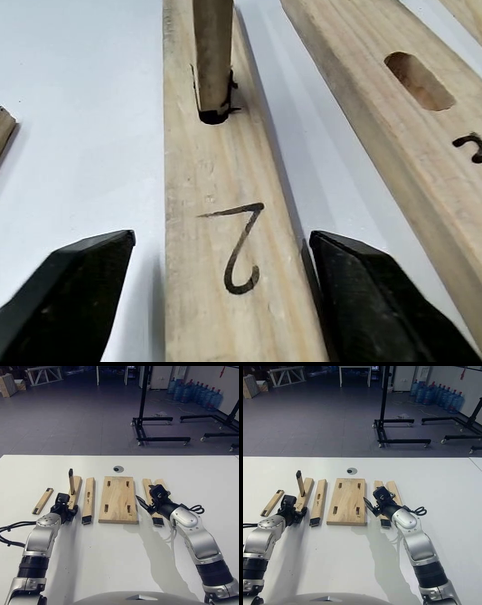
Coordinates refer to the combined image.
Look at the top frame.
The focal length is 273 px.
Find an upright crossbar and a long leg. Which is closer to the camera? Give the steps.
Upright crossbar: pixel (212, 25), depth ≈ 7.9 cm
Long leg: pixel (374, 79), depth ≈ 12.1 cm
Compare the depths: 7.9 < 12.1
Closer: upright crossbar
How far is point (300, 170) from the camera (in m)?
0.13
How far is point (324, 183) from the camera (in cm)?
12.2
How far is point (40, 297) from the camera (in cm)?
5.7
